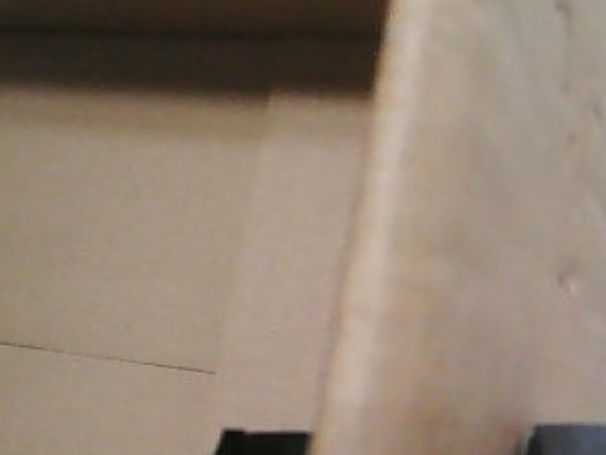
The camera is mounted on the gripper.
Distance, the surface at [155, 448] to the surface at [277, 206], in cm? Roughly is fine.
10
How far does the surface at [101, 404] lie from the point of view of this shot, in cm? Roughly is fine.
38
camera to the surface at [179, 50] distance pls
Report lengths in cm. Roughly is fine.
40
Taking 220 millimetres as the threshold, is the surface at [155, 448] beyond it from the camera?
yep
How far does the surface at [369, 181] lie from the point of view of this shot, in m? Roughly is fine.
0.09
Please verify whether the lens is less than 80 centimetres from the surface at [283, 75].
yep
